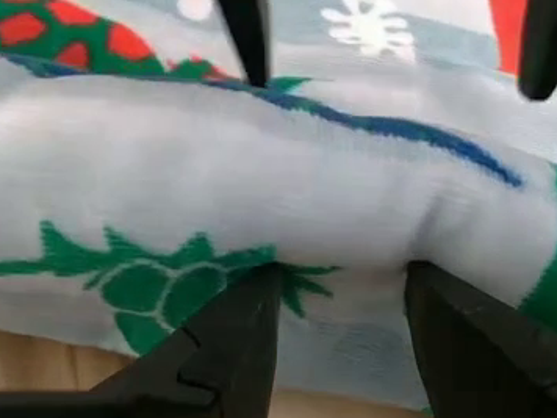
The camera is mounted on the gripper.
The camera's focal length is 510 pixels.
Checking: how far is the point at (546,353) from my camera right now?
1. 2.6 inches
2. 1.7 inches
1
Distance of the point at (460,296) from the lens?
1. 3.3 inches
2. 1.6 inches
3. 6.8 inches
1
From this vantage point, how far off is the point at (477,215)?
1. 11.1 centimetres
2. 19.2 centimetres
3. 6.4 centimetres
1
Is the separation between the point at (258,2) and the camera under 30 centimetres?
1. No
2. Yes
2
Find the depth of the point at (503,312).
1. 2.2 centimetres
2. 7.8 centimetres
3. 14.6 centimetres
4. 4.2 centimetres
2
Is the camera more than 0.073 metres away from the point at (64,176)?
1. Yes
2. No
1
